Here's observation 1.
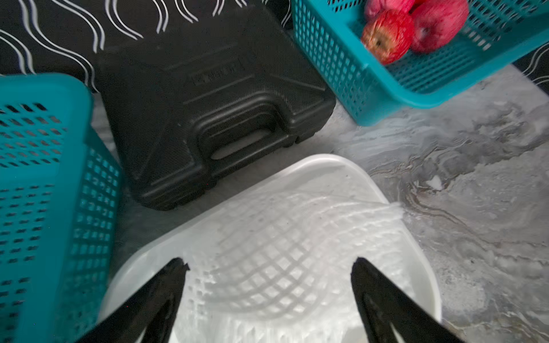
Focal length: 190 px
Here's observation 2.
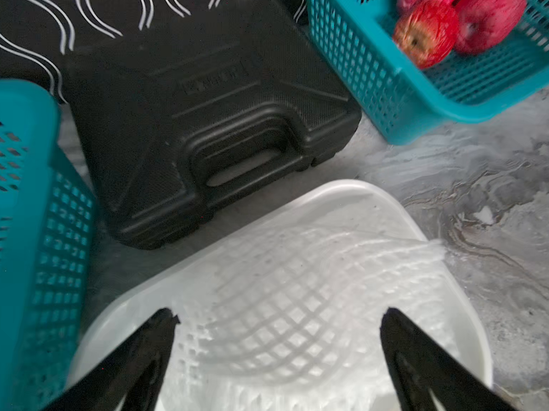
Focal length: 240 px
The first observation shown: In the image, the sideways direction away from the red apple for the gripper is left.
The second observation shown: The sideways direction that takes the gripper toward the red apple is right.
